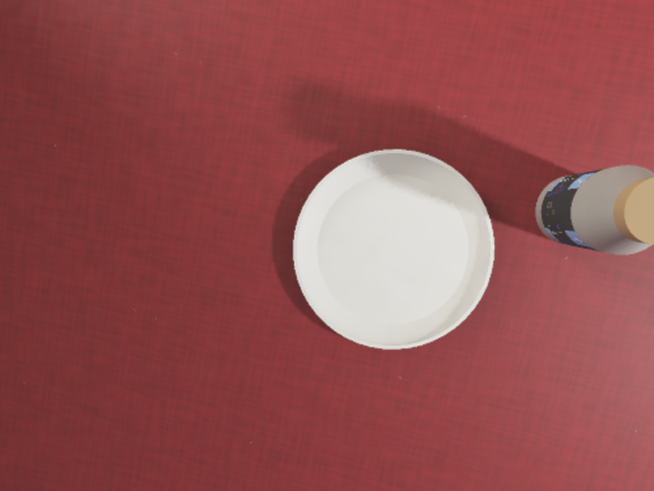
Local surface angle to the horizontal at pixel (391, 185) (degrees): 0
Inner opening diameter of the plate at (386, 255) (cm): 12.9
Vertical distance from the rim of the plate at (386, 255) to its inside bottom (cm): 0.9
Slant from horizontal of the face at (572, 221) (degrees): 90
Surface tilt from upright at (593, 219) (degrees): 20
